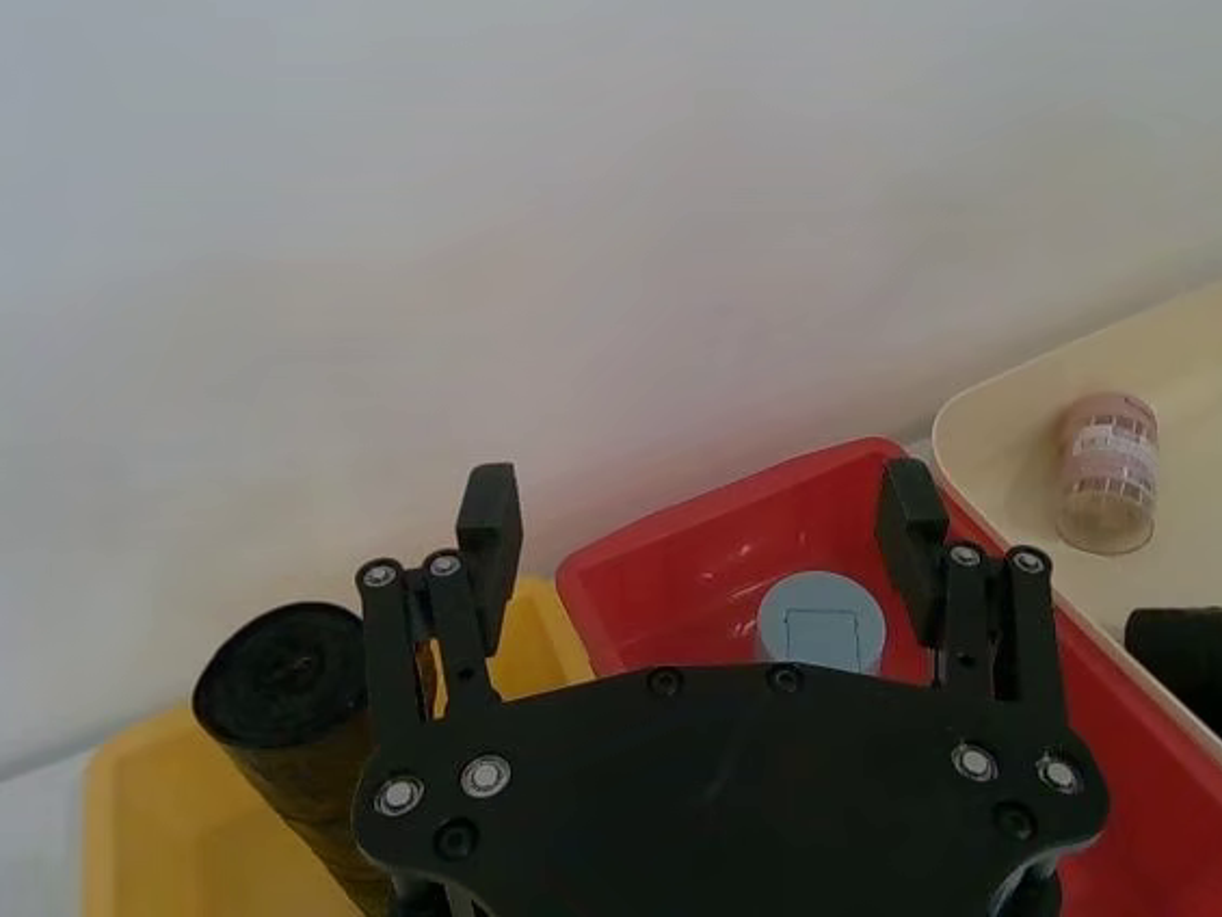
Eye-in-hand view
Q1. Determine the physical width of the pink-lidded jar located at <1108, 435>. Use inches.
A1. 2.0

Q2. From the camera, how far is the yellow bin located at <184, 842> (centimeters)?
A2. 34.5

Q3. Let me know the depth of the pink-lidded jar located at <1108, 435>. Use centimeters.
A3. 47.9

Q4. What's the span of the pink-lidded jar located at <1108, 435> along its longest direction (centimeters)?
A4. 9.6

